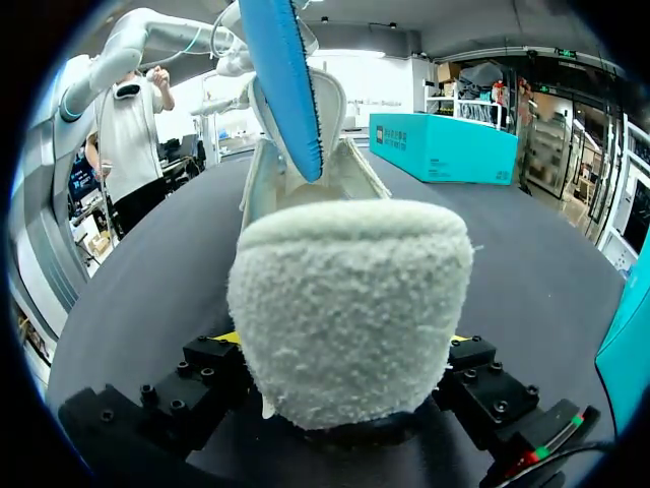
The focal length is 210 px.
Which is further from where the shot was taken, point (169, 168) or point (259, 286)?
point (169, 168)

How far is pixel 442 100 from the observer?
3.200 m

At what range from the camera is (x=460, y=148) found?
13.97 inches

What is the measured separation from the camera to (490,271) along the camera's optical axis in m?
0.175

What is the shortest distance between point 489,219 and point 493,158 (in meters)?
0.242

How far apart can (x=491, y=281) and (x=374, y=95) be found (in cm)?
438.8

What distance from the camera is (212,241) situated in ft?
0.793

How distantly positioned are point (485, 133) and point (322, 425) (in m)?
0.531

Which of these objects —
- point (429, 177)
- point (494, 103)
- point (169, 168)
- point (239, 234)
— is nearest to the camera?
point (239, 234)

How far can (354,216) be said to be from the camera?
0.050 meters

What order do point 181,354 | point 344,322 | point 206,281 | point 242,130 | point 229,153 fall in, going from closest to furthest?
point 344,322, point 181,354, point 206,281, point 229,153, point 242,130

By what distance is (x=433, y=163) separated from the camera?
0.369 meters

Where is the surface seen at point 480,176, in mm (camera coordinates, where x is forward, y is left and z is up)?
(399, -325, 172)

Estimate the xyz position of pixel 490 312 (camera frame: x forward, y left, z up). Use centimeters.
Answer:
(13.6, -12.0, -5.0)

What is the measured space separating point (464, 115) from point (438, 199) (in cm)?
379.1

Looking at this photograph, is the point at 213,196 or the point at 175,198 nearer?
the point at 213,196

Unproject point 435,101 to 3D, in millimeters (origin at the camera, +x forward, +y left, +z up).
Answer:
(3445, -2021, 3210)

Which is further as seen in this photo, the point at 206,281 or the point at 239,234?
the point at 239,234

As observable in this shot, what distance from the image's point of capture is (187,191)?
476 mm

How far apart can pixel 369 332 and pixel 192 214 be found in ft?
1.354

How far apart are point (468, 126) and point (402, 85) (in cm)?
443.4

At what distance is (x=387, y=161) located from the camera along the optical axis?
1.797 ft

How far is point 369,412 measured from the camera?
0.157ft
